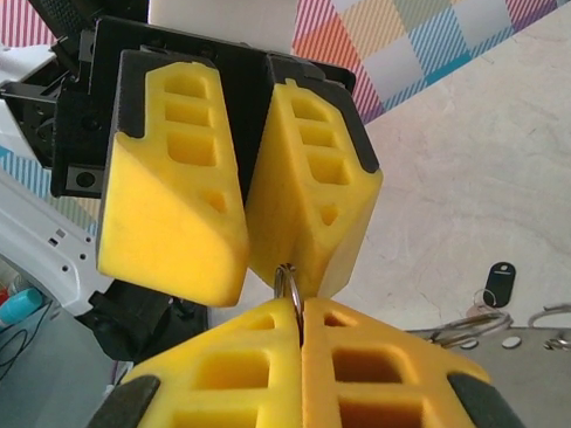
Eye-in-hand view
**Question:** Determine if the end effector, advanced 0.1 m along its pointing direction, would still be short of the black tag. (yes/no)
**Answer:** Yes.

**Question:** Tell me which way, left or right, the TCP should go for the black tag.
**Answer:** The answer is right.

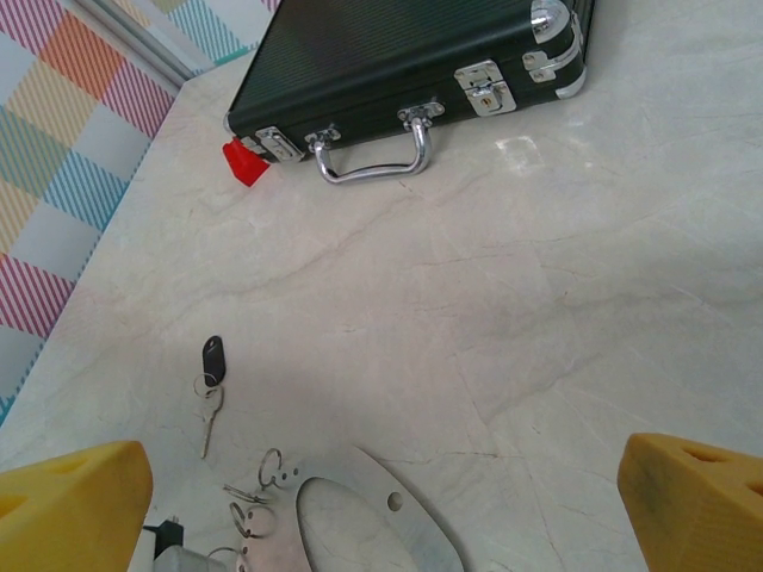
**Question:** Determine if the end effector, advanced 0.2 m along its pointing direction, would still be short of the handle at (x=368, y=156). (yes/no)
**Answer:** Yes.

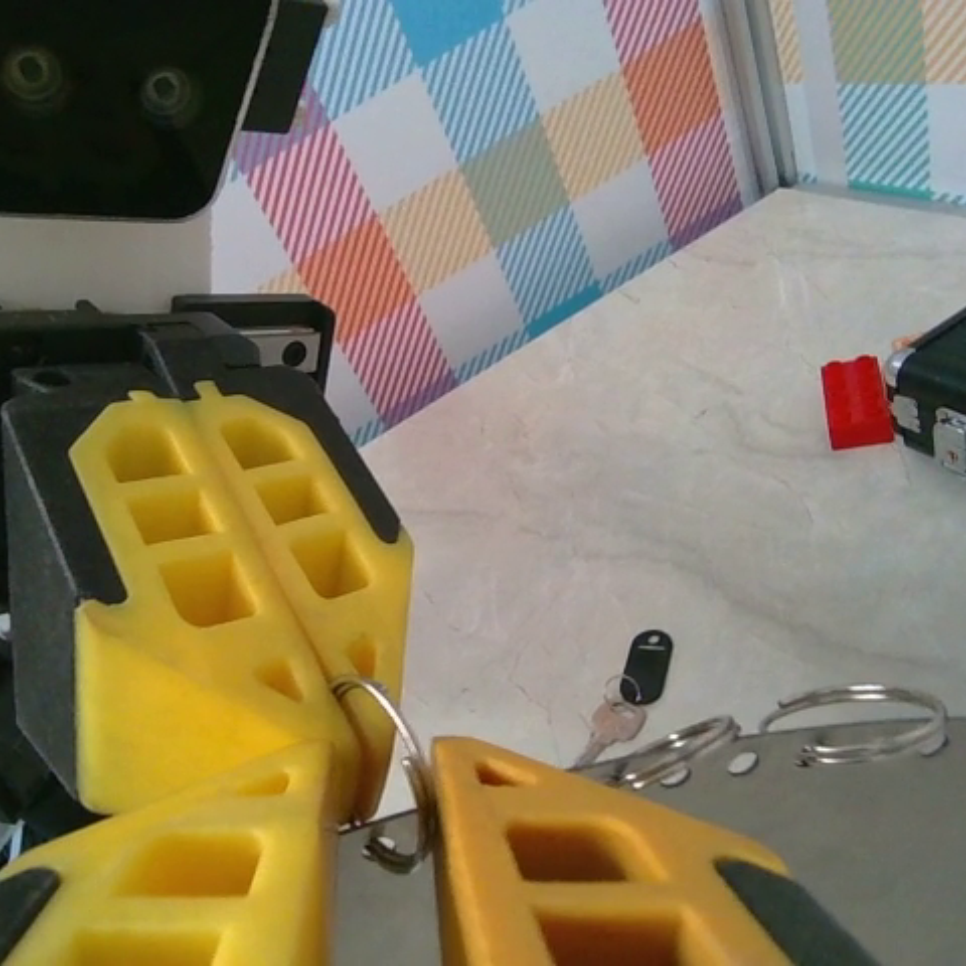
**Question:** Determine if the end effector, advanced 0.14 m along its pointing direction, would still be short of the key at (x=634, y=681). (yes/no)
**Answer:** Yes.

